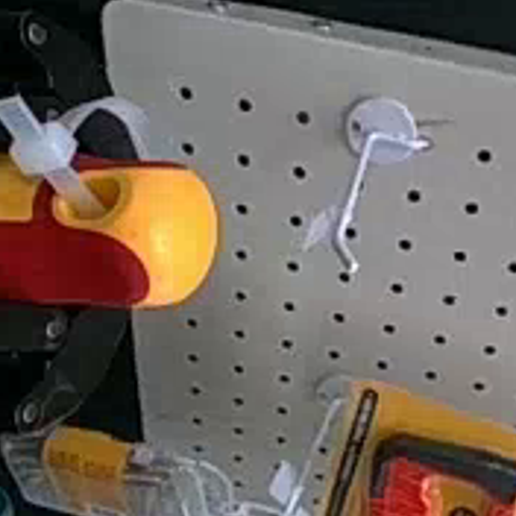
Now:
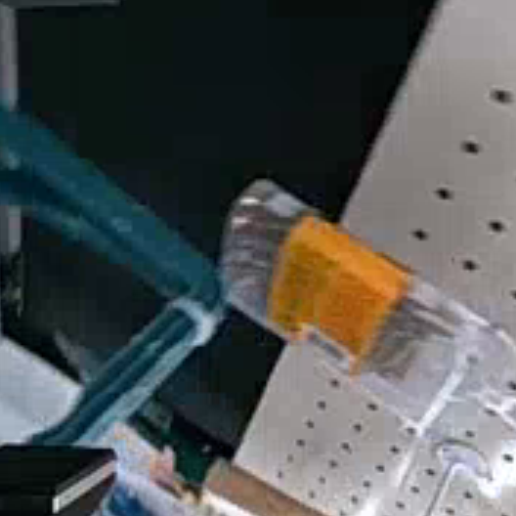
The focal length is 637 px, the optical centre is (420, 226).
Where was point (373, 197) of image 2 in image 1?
[150, 376]
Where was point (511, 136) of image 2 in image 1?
[213, 307]
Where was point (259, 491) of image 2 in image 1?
out of view
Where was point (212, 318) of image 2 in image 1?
out of view
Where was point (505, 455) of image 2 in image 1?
out of view
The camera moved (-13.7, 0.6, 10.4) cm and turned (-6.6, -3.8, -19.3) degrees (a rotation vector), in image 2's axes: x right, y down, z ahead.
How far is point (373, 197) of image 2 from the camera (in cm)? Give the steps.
Match in image 1: (150, 376)
Lens distortion: small
Without the rotation = (150, 376) rotated by (6.6, 3.8, 19.3) degrees = (180, 212)
Shift in x = 180 − 373 = -193 px
Pixels from centre = 180 − 420 = -240 px
Depth = (focal length × move right − pixels from centre × move ahead) ÷ shift = (637 × (-13.7) − (-240) × 10.4) ÷ (-193) = (-8726.9 − (-2496)) ÷ (-193) = -6230.9 ÷ (-193) = 32.3 cm
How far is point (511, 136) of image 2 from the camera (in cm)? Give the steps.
Match in image 1: (213, 307)
Lens distortion: small
Without the rotation = (213, 307) rotated by (6.6, 3.8, 19.3) degrees = (256, 169)
Shift in x = 256 − 511 = -255 px
Pixels from centre = 256 − 420 = -164 px
Depth = (focal length × move right − pixels from centre × move ahead) ÷ shift = (637 × (-13.7) − (-164) × 10.4) ÷ (-255) = (-8726.9 − (-1705.6)) ÷ (-255) = -7021.3 ÷ (-255) = 27.5 cm
